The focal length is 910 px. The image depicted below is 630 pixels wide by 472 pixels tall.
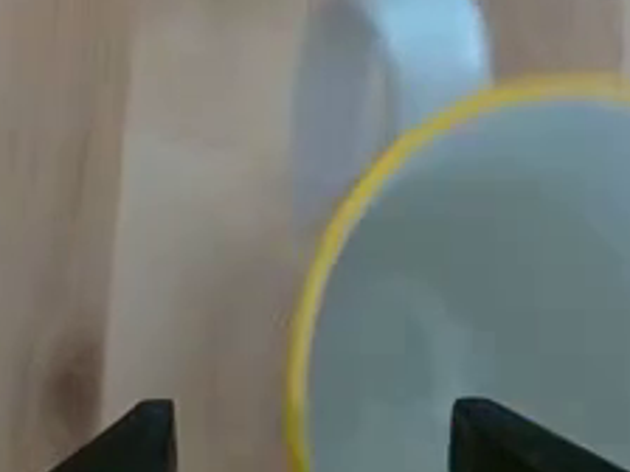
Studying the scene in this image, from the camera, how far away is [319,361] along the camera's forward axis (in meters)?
0.241

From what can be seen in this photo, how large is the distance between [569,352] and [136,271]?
12.7cm

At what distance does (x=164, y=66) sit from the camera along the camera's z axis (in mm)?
241

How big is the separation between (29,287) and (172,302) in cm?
3.6

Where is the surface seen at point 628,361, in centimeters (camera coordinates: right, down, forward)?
(9.1, 3.7, 27.5)

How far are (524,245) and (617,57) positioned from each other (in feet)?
0.225

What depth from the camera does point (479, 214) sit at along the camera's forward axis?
0.265 meters

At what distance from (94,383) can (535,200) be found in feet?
0.449

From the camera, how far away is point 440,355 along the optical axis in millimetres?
254

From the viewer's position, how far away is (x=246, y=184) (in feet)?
0.800

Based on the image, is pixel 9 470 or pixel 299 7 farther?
pixel 299 7

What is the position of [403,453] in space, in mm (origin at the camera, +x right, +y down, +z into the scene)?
(23, 59, 244)

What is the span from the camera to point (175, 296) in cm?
23.3

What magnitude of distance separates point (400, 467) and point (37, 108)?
0.438 ft

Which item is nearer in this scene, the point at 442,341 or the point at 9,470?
the point at 9,470

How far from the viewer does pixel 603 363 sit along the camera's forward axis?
27.2cm

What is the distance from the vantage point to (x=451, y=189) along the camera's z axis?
262mm

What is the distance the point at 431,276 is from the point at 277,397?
5.6 cm

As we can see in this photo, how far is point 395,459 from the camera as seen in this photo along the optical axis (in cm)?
24.3

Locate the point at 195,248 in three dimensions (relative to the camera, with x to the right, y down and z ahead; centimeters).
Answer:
(-3.2, 0.3, 23.7)
